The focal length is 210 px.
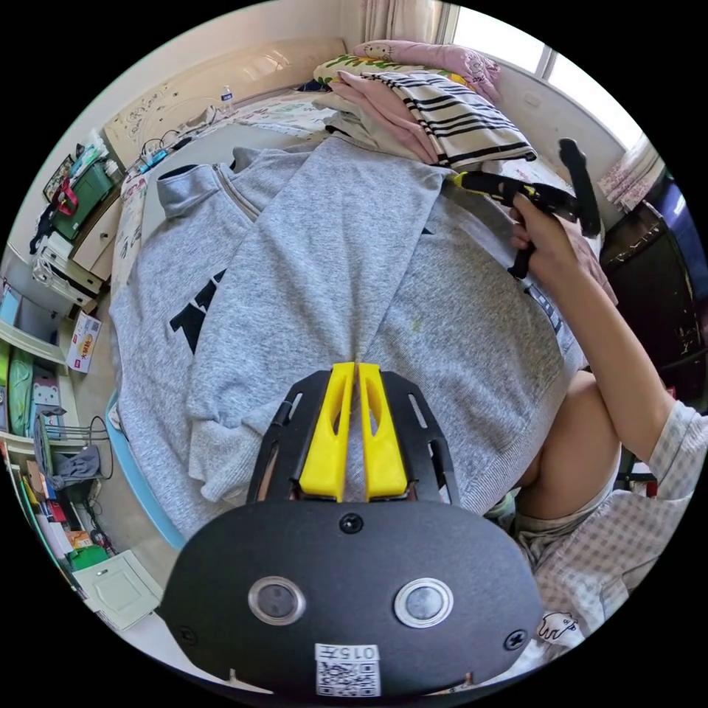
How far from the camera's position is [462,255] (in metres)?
0.223

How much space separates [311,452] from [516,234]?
303 millimetres

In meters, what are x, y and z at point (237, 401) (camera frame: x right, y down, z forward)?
(-0.113, 0.037, 0.171)

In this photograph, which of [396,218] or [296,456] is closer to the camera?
[296,456]

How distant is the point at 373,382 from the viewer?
0.352ft

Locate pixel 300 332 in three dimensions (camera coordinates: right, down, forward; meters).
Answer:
(-0.056, -0.027, 0.193)

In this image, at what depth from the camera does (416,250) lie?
0.733ft

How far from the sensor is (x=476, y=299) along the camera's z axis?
20.8 centimetres

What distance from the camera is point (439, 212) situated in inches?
9.47

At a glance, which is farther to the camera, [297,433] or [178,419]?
[178,419]

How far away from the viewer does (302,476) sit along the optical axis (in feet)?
0.208

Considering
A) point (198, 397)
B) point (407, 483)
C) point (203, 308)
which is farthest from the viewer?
point (203, 308)

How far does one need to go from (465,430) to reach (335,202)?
1.055ft

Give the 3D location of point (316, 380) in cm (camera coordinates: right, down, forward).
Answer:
(-2.2, 1.0, 10.5)

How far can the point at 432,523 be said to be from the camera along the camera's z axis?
44mm

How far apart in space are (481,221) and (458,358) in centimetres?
23.7

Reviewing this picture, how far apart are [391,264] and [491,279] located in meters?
0.130

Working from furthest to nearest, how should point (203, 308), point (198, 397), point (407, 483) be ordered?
1. point (203, 308)
2. point (198, 397)
3. point (407, 483)

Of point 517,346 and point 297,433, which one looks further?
point 517,346

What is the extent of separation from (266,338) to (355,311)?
9.2 centimetres

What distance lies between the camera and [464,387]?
18.2cm

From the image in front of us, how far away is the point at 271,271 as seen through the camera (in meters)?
0.209

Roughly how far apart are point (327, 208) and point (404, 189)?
12.6 centimetres
